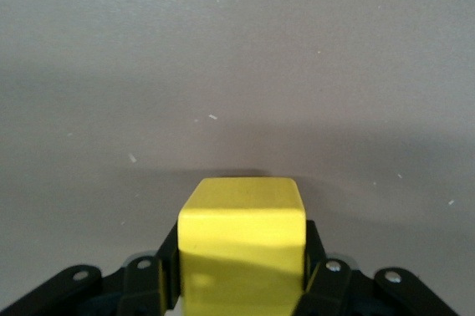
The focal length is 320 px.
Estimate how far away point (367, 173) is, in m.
0.192
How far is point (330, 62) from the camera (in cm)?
18.2
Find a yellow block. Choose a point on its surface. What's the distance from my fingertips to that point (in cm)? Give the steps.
Where the fingertips would meet: pixel (248, 237), depth ≈ 16.4 cm
Yellow block: pixel (242, 225), depth ≈ 12.9 cm
Ahead = object depth - fingertip depth = 12.9 - 16.4 = -3.5 cm
Right of the fingertips ≈ 0.0 cm
Down from the fingertips ≈ -1.8 cm
Straight-line distance = √(ahead² + right² + down²) = √((-3.5)² + 0.0² + (-1.8)²) = 3.9 cm
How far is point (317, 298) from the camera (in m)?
0.091
